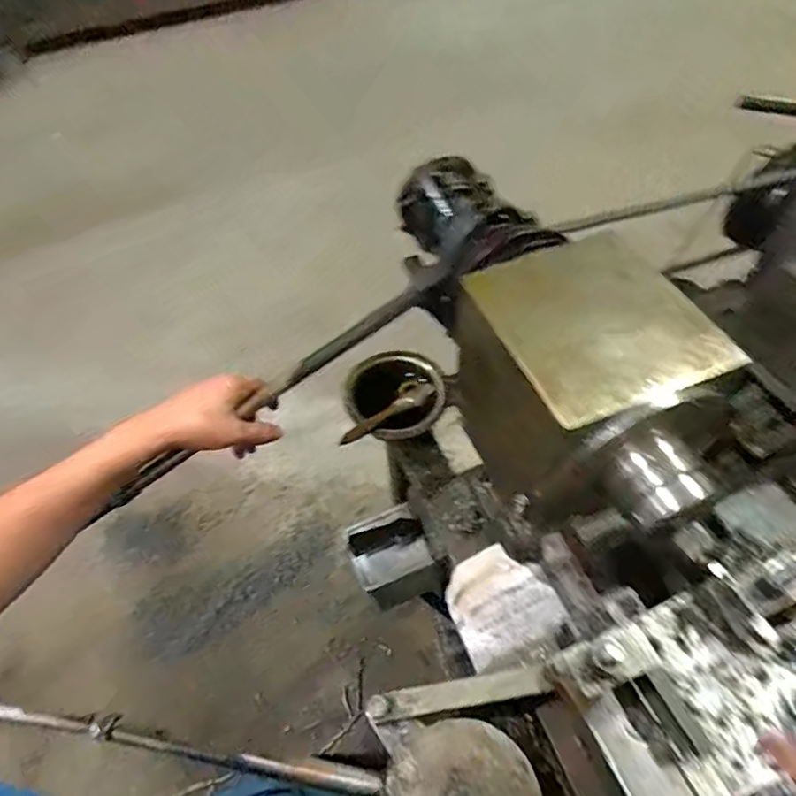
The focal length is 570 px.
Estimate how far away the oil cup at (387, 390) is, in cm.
74.3
